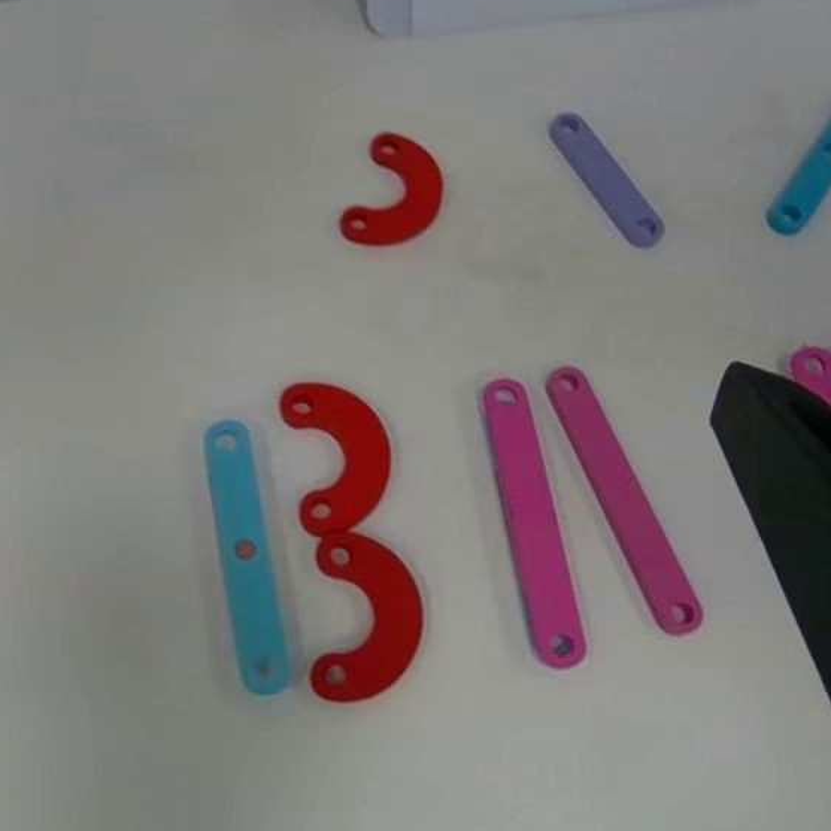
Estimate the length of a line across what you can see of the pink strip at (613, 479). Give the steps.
Real span ≈ 12.8 cm
Opposite edges: (561, 369), (687, 633)
Span in the image = √((687 - 561)² + (633 - 369)²) = 293 px
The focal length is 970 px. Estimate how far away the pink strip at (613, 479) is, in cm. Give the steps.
Depth = focal length · real span / span in the image = 970 · 12.8 / 293 = 42.4 cm
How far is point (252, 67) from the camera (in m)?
0.531
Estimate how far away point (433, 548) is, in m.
0.414
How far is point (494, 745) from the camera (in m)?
0.381
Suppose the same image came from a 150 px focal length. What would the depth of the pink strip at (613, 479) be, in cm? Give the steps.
Depth = focal length · real span / span in the image = 150 · 12.8 / 293 = 6.6 cm
